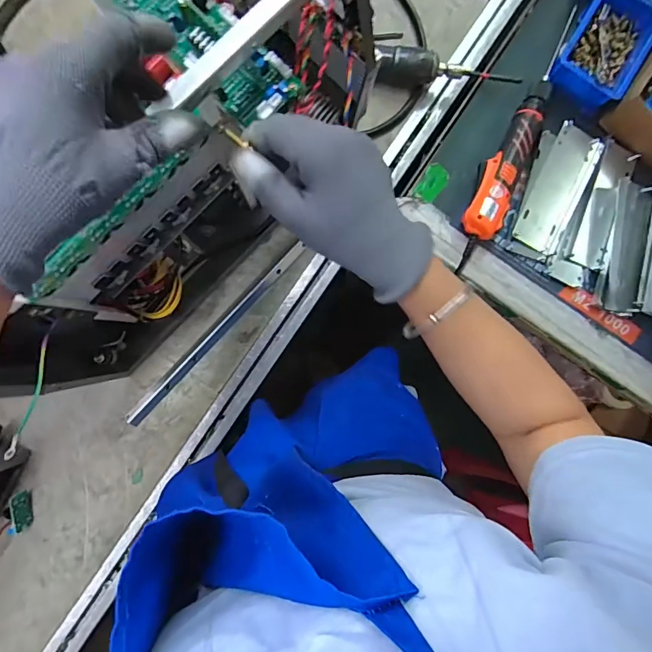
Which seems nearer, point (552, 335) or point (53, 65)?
point (53, 65)

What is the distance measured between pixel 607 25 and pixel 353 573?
78.9 centimetres

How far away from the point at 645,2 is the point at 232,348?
0.76 meters

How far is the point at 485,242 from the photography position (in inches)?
23.65

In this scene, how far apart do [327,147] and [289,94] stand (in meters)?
0.14

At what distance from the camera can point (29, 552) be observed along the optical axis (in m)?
0.57

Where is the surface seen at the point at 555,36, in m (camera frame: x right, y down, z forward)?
(0.327, -0.414, 0.608)

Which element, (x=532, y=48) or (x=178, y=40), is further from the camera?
(x=532, y=48)

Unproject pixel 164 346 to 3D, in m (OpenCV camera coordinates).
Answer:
(-0.222, 0.027, 0.592)

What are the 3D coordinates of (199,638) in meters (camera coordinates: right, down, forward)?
(-0.069, 0.170, 0.234)

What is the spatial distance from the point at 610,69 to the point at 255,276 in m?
0.59

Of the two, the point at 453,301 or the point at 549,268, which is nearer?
the point at 453,301

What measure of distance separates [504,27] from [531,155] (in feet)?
0.70

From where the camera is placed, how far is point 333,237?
280 mm

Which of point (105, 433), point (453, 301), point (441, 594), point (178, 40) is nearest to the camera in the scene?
point (441, 594)

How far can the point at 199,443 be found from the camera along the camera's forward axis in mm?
595

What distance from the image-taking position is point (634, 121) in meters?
0.59

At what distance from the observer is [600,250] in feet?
2.02

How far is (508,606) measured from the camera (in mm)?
169

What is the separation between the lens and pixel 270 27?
0.33m

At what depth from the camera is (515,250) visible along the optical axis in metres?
0.60

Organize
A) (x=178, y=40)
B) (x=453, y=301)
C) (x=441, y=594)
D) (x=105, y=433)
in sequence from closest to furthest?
(x=441, y=594)
(x=453, y=301)
(x=178, y=40)
(x=105, y=433)

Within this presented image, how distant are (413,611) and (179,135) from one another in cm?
27.3
